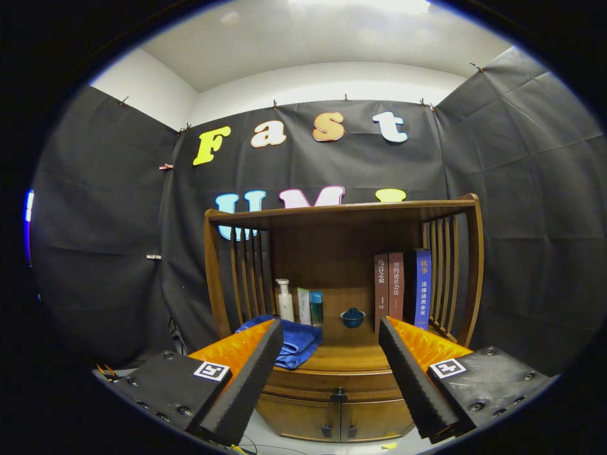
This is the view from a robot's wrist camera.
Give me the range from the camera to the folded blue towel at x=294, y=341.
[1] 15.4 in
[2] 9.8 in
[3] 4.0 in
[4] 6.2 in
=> 1
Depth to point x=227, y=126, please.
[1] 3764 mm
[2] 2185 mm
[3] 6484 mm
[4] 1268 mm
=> 4
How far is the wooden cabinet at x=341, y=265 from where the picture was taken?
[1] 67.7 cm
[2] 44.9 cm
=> 1
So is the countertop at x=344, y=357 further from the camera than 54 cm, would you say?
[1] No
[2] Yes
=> 1
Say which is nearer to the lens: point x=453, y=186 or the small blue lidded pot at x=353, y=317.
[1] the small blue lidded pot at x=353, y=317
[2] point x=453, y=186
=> 1
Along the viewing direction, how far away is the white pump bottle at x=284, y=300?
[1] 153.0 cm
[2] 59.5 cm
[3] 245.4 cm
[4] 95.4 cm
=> 2
